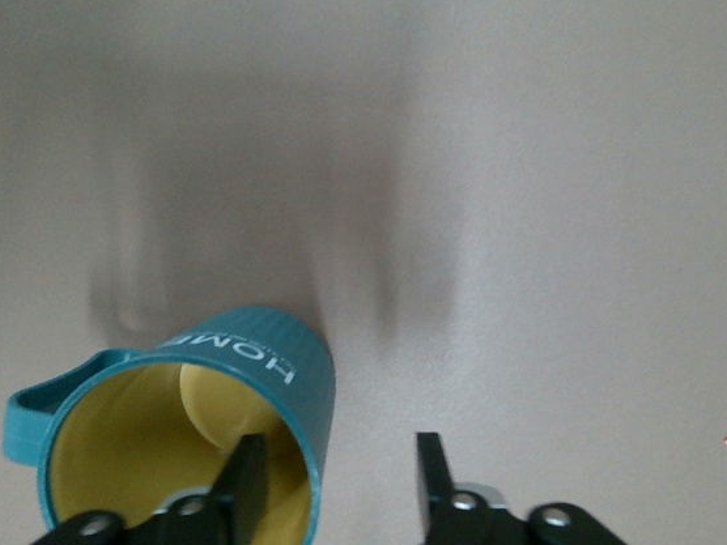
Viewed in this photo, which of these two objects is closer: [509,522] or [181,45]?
[509,522]

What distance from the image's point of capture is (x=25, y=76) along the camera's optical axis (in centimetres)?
22.0

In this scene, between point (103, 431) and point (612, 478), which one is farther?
point (612, 478)

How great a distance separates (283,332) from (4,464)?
162 millimetres

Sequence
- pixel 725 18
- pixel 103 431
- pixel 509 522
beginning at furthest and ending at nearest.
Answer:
pixel 725 18, pixel 103 431, pixel 509 522

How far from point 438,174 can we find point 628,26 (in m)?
0.104

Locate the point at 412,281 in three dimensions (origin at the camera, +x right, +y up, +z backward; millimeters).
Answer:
(22, -4, -228)

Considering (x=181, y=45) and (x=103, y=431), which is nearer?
(x=103, y=431)

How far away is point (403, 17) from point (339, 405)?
174 millimetres

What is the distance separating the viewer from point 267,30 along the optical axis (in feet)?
0.714

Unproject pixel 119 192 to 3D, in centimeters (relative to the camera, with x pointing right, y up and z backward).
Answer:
(-10.8, 3.5, -22.5)

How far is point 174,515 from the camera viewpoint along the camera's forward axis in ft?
0.371

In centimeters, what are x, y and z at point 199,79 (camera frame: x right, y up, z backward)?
(-7.1, 8.4, -22.0)

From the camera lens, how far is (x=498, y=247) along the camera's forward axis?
226 millimetres

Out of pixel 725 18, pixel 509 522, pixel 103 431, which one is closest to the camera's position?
pixel 509 522

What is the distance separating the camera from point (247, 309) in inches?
8.58

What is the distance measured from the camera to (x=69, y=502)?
0.453 ft

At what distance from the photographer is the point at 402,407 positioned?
234mm

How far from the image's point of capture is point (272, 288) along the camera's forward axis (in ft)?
0.750

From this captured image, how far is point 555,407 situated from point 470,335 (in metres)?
0.053

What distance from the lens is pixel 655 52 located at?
0.710ft

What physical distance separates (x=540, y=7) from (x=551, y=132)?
0.053 m

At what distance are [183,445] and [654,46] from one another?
0.848 ft
